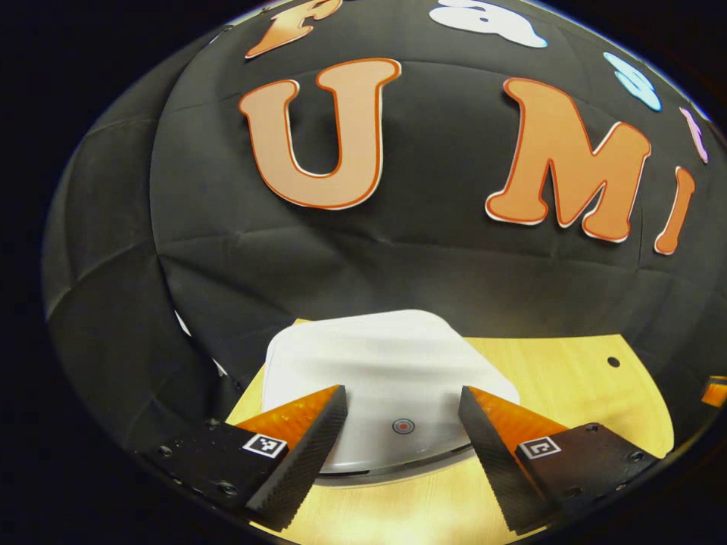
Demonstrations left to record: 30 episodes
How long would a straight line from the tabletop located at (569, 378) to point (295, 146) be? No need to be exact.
Around 34 in, point to point.
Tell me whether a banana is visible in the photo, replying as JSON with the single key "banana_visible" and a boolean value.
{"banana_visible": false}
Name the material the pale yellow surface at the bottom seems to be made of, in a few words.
Light-coloured wood
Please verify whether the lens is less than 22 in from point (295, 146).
yes
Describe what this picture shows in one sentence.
A wide-angle view from a gripper shows its two jaws in front of a white object on a light wooden surface, with large cut-out letters on a black fabric backdrop behind it.
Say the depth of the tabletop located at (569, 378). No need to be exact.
That's 16 in.
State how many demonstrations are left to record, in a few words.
30 episodes
